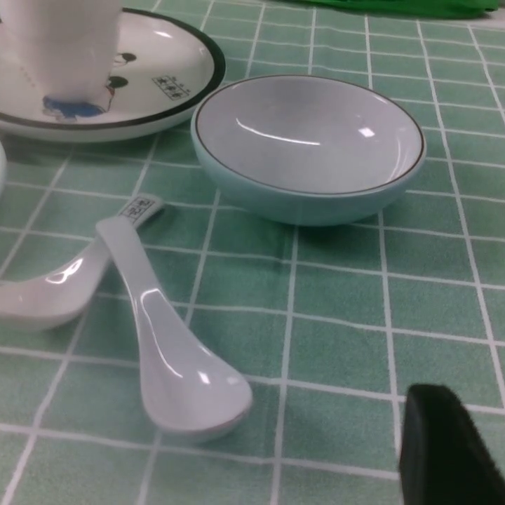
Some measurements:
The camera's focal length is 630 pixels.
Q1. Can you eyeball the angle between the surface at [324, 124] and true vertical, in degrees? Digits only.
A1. 3

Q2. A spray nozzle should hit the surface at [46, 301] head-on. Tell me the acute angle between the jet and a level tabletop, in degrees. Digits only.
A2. 69

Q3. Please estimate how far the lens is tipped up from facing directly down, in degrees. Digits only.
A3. 49

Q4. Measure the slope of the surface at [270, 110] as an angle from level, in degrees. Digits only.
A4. 88

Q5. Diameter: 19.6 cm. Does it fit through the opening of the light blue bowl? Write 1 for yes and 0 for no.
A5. 0

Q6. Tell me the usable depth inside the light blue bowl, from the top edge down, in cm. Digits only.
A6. 4.4

